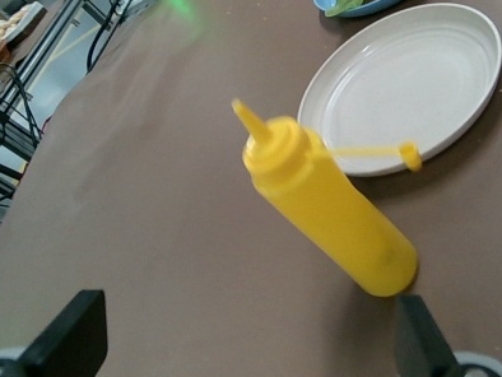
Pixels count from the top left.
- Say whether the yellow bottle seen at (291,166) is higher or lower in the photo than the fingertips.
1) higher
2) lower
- 1) higher
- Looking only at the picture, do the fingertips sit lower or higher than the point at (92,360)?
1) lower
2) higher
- 2) higher
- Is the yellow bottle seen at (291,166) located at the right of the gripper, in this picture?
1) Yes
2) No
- 1) Yes
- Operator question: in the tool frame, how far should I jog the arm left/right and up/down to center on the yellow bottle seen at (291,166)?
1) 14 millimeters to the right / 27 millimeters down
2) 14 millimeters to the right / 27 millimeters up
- 2) 14 millimeters to the right / 27 millimeters up
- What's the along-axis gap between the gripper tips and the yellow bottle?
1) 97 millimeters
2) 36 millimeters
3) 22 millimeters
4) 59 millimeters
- 1) 97 millimeters
